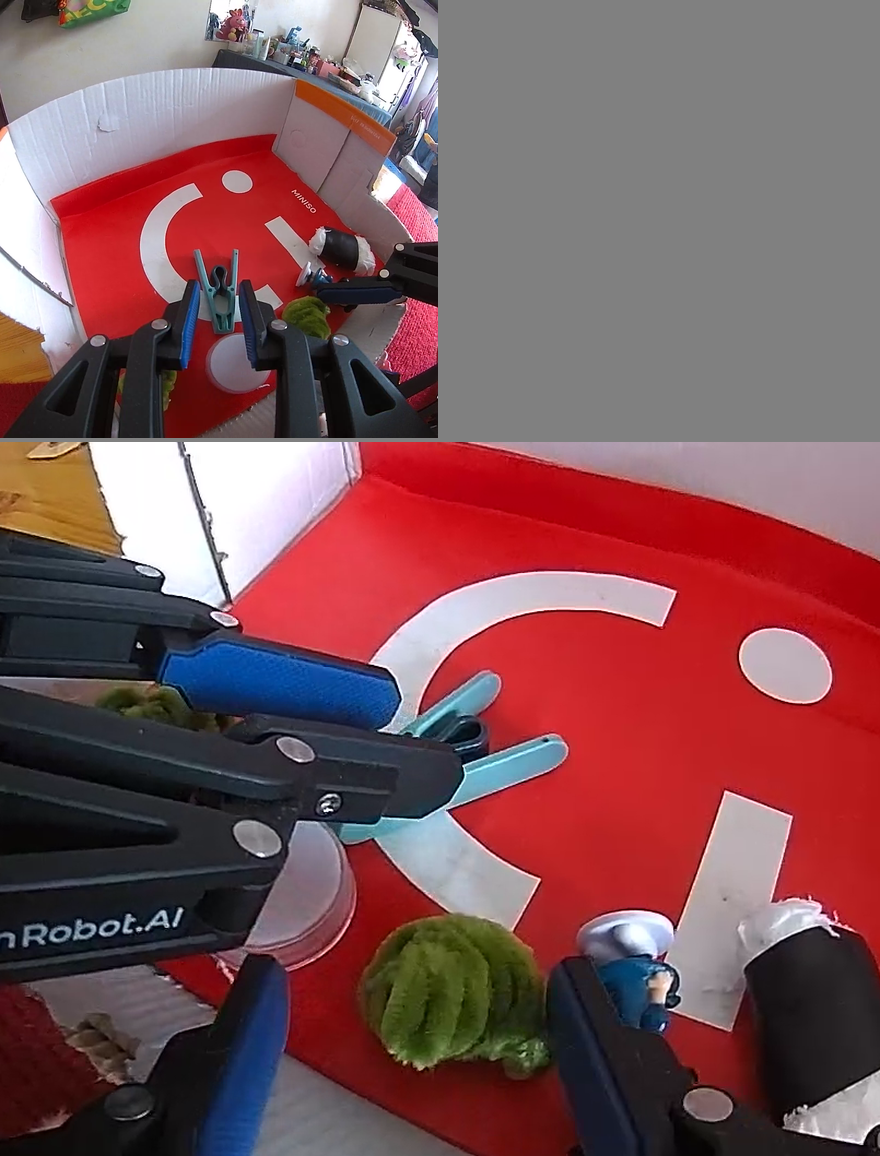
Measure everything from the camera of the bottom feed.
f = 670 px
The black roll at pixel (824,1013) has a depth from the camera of 4.4 inches.
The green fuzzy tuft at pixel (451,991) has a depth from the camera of 4.5 inches.
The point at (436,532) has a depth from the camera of 9.3 inches.
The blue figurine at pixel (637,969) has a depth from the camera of 4.9 inches.
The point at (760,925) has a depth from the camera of 5.1 inches.
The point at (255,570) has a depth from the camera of 9.1 inches.
